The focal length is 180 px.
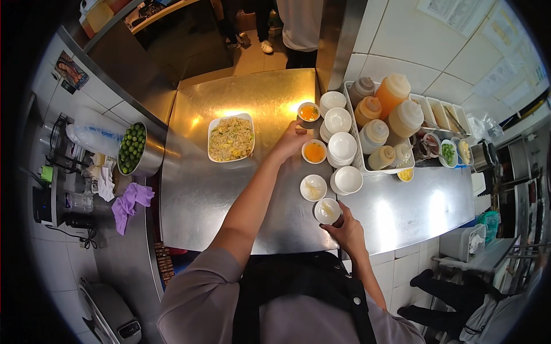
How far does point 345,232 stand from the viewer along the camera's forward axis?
0.399 meters

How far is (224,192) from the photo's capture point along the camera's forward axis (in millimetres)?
507

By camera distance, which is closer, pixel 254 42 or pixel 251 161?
pixel 251 161

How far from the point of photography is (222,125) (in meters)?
0.503

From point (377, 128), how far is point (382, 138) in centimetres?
3.0

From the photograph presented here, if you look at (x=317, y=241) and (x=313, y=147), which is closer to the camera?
(x=317, y=241)

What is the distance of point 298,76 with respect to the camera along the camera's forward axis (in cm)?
59.2

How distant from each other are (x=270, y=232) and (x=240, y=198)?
6.96 inches

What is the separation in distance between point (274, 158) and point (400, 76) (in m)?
0.360

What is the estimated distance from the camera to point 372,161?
16.74 inches

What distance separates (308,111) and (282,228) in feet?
1.193

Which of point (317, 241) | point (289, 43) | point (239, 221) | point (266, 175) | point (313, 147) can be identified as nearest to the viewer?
point (239, 221)

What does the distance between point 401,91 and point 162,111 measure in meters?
0.786

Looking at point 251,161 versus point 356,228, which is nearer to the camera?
point 356,228

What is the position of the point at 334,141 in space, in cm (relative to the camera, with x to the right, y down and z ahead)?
(10.6, -6.8, 42.5)

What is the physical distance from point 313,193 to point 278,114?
0.270 meters

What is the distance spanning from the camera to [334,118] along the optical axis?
0.449m

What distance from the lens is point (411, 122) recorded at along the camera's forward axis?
307 millimetres

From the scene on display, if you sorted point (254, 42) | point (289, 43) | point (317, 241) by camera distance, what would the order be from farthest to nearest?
point (254, 42) > point (289, 43) > point (317, 241)

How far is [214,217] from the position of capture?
483 mm

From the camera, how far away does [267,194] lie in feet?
1.341

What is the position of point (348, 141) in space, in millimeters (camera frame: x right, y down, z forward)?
(144, -68, 428)

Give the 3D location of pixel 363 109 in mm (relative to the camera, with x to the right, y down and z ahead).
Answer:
(175, -145, 391)
